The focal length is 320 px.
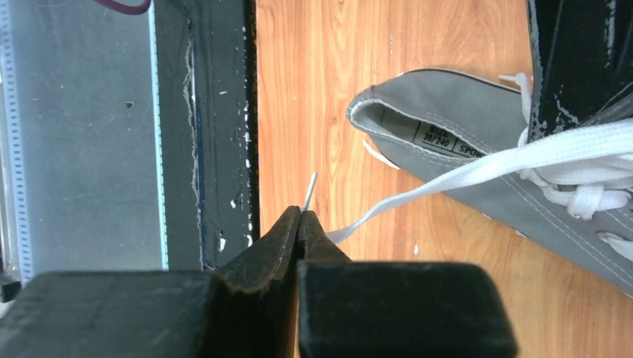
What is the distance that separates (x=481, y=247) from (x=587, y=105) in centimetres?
12.3

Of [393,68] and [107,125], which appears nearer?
[393,68]

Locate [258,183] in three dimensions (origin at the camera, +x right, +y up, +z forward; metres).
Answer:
(-0.050, -0.005, 0.292)

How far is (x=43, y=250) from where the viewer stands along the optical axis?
499 mm

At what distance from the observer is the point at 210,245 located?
1.059 ft

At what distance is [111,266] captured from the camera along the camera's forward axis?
40.9 centimetres

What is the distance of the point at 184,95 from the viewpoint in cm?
31.7

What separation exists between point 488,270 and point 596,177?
105 mm

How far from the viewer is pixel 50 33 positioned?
1.445ft

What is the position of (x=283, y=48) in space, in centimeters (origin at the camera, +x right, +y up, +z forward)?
(-2.5, 10.7, 26.6)

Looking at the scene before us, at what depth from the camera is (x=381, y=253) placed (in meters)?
0.238

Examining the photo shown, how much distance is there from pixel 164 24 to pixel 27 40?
0.309 m

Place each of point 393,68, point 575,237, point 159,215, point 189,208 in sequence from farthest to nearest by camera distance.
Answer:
point 159,215 → point 189,208 → point 393,68 → point 575,237

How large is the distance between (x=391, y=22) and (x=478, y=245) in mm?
162

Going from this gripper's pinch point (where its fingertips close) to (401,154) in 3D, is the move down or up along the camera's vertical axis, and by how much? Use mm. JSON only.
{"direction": "up", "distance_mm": 31}

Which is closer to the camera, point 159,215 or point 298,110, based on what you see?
point 298,110

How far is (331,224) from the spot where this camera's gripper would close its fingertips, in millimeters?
111

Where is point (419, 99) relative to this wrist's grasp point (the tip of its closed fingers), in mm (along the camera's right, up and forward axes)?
(63, 60, 22)

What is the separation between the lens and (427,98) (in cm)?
17.2

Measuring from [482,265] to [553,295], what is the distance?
0.040m

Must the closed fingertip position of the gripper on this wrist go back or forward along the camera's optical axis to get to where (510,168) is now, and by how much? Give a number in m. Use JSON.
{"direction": "back", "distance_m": 0.024}

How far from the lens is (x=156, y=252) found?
14.22 inches

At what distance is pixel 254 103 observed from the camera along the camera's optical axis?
289 millimetres

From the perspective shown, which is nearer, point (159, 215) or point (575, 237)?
point (575, 237)

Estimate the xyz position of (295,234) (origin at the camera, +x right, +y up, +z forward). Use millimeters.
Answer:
(-6, -21, 120)

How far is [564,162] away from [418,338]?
0.116 meters

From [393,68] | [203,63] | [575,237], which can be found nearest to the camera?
[575,237]
